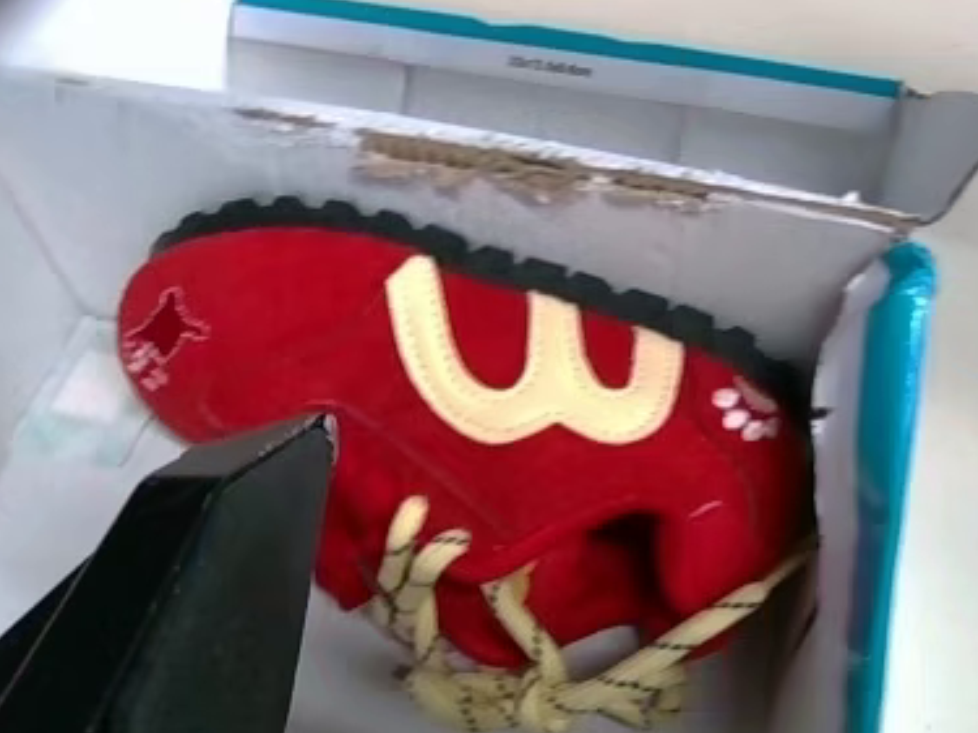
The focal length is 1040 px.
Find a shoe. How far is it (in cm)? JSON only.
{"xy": [559, 457], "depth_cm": 18.8}
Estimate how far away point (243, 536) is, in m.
0.08
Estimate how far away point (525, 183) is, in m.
0.20
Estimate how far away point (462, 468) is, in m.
0.19
